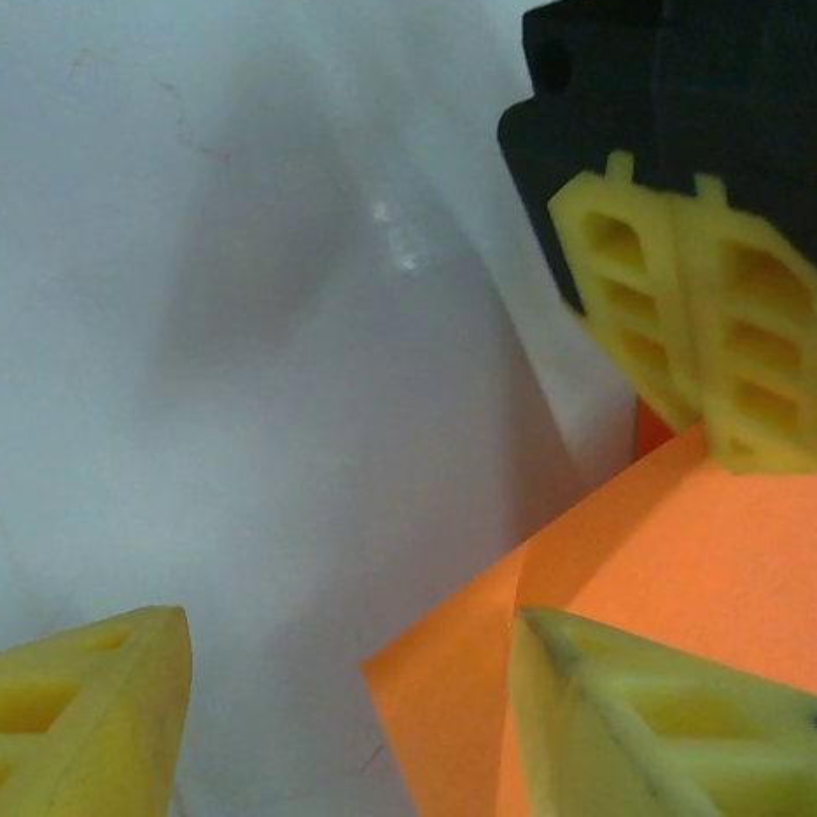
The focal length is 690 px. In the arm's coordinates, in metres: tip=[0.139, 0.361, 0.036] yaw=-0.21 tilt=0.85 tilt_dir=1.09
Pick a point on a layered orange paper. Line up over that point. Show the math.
Layered orange paper: pixel (770, 576)
Spot straight below the gripper: (308, 642)
Error right in the picture ≈ 0.097 m
Error up in the picture ≈ 0.014 m
Picture right, in the arm's axes = (cos(yaw), sin(yaw)) = (cos(-0.21), sin(-0.21)) = (0.978, -0.208)
Picture up, in the arm's axes = (-sin(yaw), cos(yaw)) = (0.208, 0.978)
Move = error right × picture right + error up × picture up = 0.097 × (0.978, -0.208) + 0.014 × (0.208, 0.978) = (0.098, -0.006) m
Target = tip + move = (0.139, 0.361) + (0.098, -0.006) = (0.237, 0.355) m
Length of the move = √(0.098² + (-0.006)²) = 0.098 m
Lined up to begin with (within 0.02 m)? 0.098 ≥ 0.02, so no
